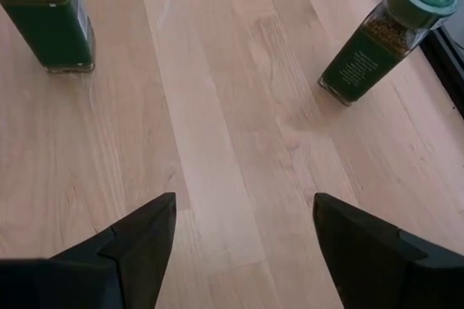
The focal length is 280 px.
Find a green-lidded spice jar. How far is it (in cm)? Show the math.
Pixel: (399, 22)
Edges: (366, 17), (403, 58)
Apparent size = √((403 − 366)² + (58 − 17)²) = 55 px
Actual size ≈ 4.1 cm
Distance from the camera = focal length × actual size / apparent size = 280 × 4.1 / 55 = 20.9 cm
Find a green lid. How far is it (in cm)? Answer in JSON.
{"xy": [421, 14], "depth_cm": 17.9}
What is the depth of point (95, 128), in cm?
22.8
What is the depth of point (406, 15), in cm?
18.6
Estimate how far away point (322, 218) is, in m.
0.097
